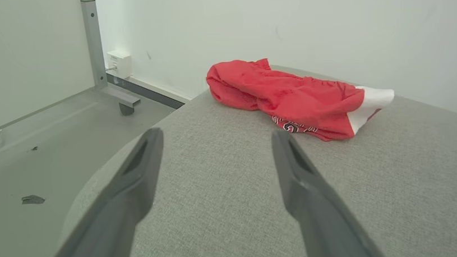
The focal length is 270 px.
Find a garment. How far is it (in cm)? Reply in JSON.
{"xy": [320, 108], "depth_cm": 31.8}
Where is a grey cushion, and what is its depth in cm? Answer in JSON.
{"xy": [447, 182], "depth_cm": 27.9}
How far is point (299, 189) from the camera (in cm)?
8.1
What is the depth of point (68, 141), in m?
0.868
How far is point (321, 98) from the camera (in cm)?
36.9
